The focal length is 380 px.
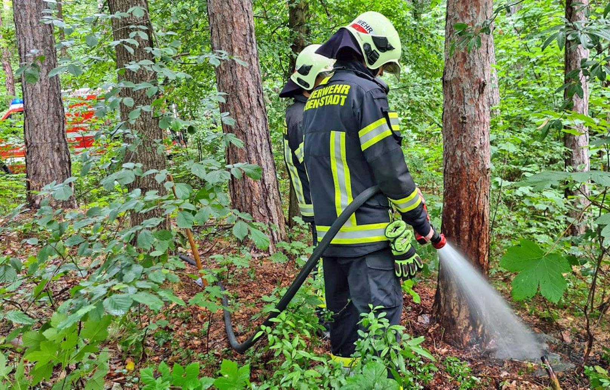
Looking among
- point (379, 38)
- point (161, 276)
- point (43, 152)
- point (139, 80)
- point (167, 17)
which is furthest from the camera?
point (43, 152)

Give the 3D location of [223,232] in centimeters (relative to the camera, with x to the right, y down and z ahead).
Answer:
(-110, 50, 515)

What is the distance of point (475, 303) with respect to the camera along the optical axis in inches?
132

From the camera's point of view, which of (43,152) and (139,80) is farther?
(43,152)

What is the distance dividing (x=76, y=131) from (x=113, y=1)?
433 cm

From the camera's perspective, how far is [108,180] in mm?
2291

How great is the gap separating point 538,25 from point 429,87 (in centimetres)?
309

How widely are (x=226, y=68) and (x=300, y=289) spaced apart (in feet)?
9.16

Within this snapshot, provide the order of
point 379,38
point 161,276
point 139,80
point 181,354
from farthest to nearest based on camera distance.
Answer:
point 139,80, point 181,354, point 379,38, point 161,276

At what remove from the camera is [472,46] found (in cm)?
253

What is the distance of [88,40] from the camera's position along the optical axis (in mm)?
2346

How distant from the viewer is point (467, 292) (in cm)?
337

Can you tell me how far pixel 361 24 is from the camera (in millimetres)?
2592

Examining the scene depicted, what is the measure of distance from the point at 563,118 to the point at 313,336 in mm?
2261

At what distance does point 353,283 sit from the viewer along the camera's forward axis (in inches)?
103

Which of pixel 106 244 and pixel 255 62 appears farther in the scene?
pixel 255 62

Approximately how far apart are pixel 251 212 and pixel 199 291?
3.68ft

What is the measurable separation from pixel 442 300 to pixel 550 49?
5.35 meters

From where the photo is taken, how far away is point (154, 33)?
3.01 meters

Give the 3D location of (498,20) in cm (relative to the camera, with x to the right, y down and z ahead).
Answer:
(364, -328, 718)

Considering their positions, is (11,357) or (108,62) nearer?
(11,357)

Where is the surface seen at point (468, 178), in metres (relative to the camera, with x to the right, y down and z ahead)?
(1.38, -0.14, 3.20)

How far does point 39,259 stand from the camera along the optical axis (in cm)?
229
